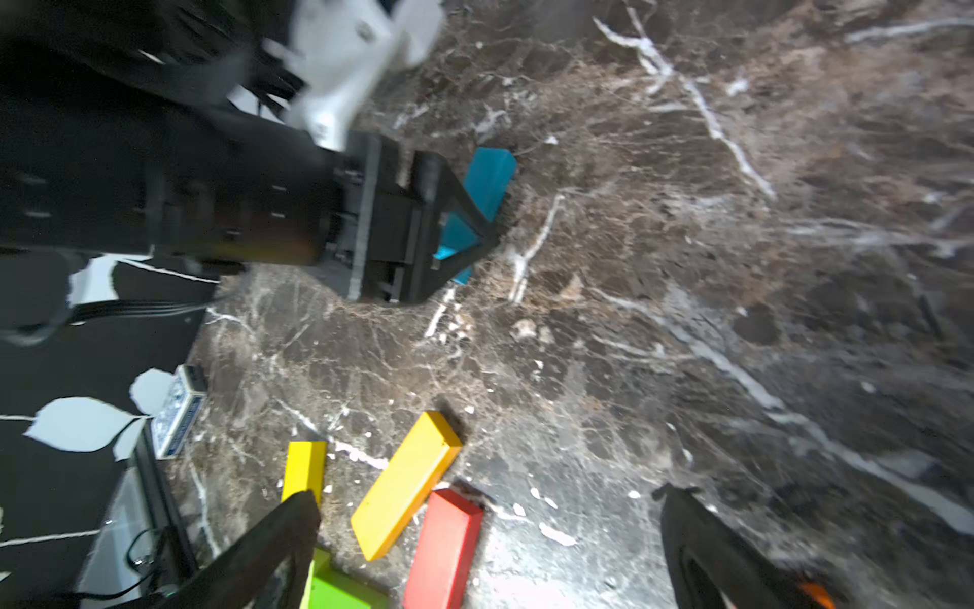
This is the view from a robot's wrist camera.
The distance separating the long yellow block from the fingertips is 134 mm.
